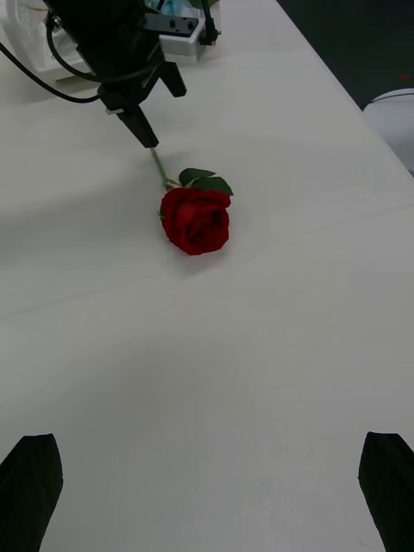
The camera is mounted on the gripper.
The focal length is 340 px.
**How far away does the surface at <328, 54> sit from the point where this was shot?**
I'd estimate 187 cm.

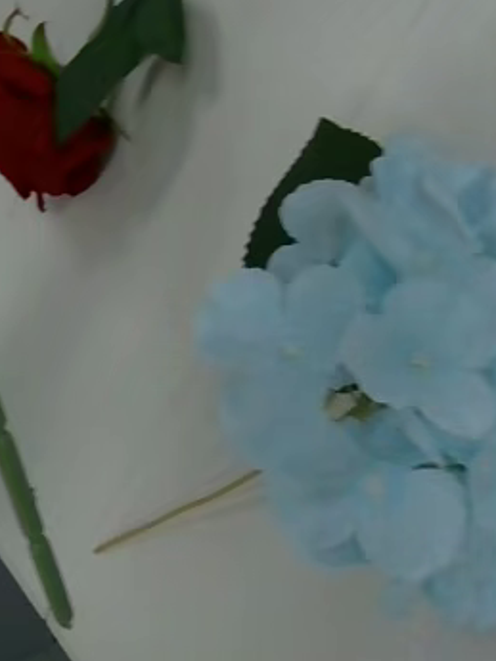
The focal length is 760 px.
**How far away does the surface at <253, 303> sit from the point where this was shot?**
I'd estimate 24 cm.

